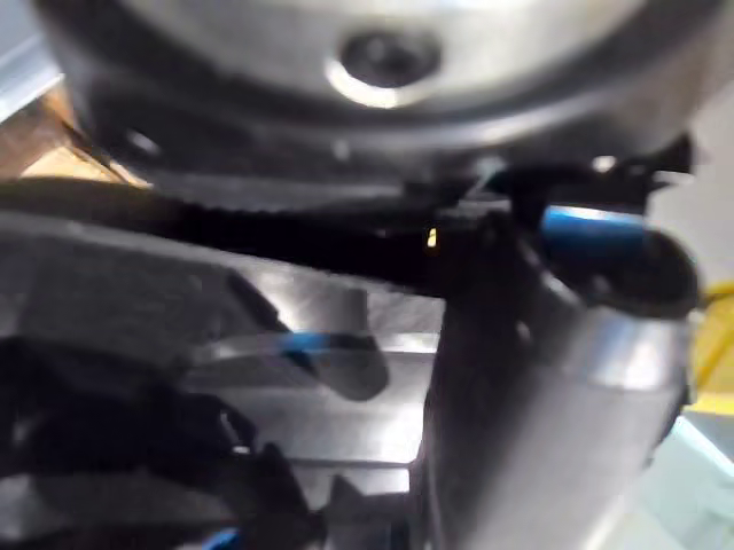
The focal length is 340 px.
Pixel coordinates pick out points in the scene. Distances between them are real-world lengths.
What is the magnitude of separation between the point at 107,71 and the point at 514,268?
0.209 feet

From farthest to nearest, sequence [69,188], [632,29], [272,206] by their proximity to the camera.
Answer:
[69,188]
[272,206]
[632,29]

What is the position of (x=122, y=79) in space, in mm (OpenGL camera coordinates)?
(-35, 29, -46)

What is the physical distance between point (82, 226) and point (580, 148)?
0.103 metres

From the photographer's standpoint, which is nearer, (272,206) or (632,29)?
(632,29)

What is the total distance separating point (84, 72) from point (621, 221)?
0.259 ft

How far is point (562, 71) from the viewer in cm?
4.3

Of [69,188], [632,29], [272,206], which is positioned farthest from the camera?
[69,188]

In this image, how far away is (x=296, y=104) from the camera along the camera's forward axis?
52 millimetres

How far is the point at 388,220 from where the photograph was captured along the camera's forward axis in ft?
0.211

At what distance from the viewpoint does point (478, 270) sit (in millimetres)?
65

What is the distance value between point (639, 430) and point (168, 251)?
0.094 metres

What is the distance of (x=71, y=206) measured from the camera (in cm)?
8.2

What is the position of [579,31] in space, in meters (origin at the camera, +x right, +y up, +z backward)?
(0.023, 0.031, -0.040)

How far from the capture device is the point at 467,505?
0.218 ft

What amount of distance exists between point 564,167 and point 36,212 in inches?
4.41

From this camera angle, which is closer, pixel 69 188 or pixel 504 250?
pixel 504 250

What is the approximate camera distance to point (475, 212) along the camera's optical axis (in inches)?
2.43

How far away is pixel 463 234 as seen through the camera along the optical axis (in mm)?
76

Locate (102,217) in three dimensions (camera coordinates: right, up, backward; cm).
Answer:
(-6.6, 1.8, -8.1)

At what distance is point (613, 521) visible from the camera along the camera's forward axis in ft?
0.181
